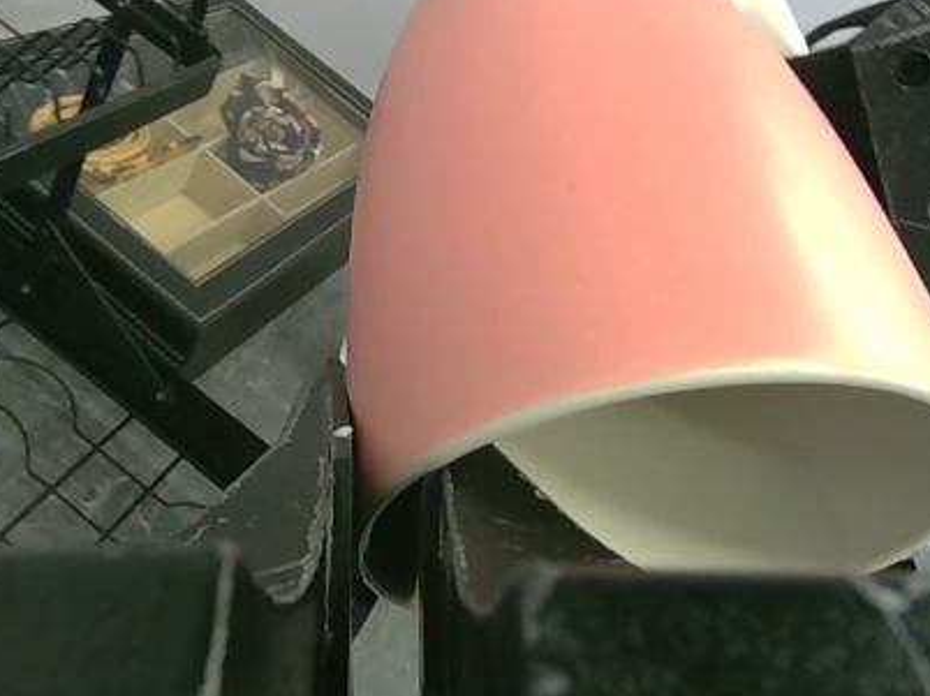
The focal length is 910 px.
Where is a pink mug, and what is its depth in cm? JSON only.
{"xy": [635, 280], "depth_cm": 9.8}
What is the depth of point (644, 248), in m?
0.101
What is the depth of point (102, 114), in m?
0.314
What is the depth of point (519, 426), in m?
0.093
